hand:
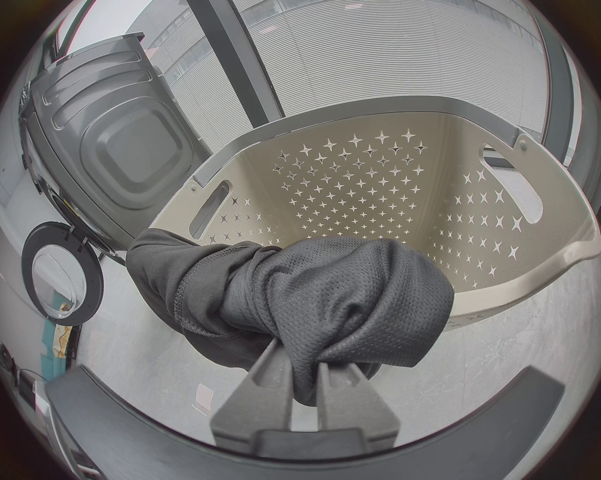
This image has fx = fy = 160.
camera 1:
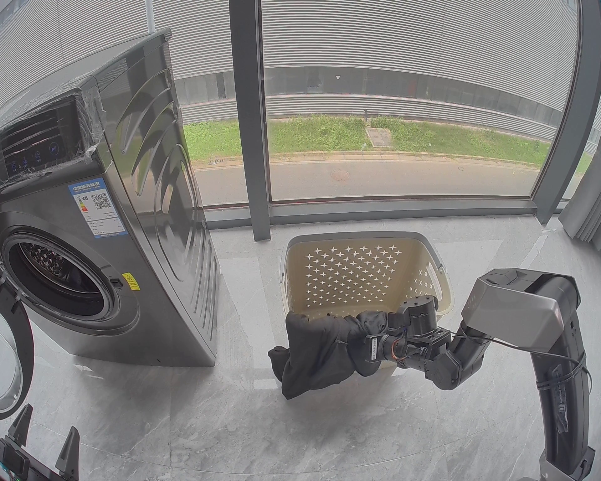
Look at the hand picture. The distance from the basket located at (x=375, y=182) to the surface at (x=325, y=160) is 3.7 in.
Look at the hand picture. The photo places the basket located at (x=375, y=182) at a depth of 10.0 in.
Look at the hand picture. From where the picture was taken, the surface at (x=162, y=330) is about 19.0 in away.
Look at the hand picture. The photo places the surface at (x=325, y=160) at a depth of 9.9 in.
